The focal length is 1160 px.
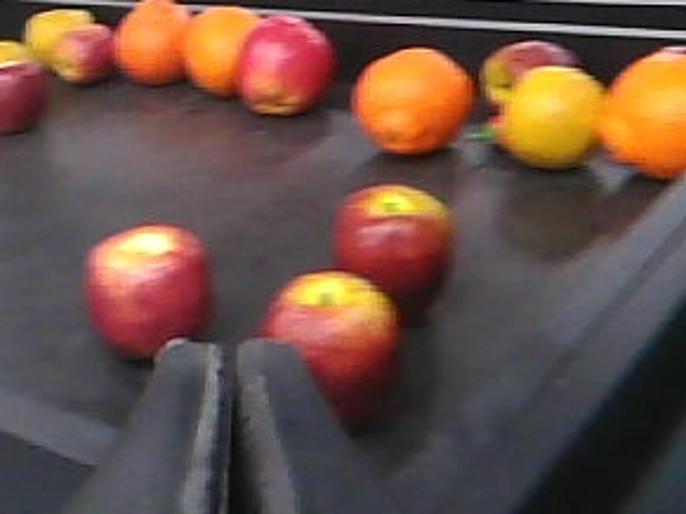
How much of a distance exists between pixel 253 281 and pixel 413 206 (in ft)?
0.49

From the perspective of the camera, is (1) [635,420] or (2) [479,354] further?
(2) [479,354]

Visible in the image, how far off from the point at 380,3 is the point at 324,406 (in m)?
1.22

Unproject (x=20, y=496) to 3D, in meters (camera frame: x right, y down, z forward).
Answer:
(-0.148, 0.109, 0.536)

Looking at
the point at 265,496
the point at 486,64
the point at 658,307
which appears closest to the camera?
the point at 265,496

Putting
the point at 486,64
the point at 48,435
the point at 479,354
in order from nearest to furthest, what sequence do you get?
the point at 48,435
the point at 479,354
the point at 486,64

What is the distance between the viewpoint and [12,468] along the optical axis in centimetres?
53.1

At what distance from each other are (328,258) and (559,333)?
0.28 metres

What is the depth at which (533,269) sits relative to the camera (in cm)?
79.0

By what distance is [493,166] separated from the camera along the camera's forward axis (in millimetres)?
970

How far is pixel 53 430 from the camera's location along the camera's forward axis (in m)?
0.52

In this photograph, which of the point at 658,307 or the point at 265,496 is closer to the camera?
the point at 265,496

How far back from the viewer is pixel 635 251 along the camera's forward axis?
2.140 ft

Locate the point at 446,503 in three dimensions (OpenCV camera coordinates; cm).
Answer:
(3.8, 9.4, 46.7)

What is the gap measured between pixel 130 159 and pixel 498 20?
1.391 ft

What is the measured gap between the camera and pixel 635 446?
22.05 inches

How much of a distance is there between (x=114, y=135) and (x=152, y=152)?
73mm

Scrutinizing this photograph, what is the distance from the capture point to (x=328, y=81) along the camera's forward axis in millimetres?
1128

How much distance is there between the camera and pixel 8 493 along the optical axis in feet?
1.78

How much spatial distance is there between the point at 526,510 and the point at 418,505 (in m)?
0.04

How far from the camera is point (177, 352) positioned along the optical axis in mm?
111

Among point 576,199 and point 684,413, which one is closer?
point 684,413

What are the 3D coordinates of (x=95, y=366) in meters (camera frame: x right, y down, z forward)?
(-0.152, 0.068, 0.713)
